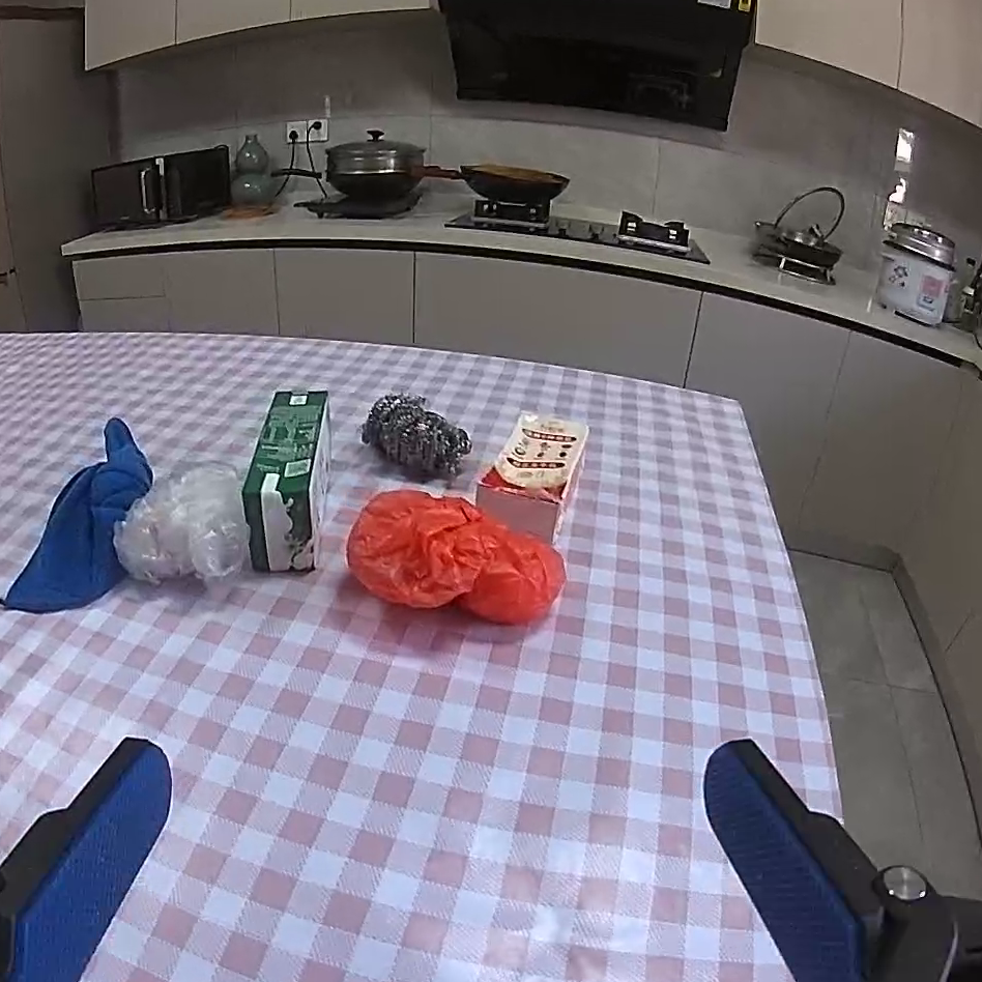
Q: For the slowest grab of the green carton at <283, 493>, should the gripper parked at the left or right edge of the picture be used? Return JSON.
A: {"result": "right"}
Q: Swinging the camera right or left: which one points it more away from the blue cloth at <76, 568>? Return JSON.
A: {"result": "right"}
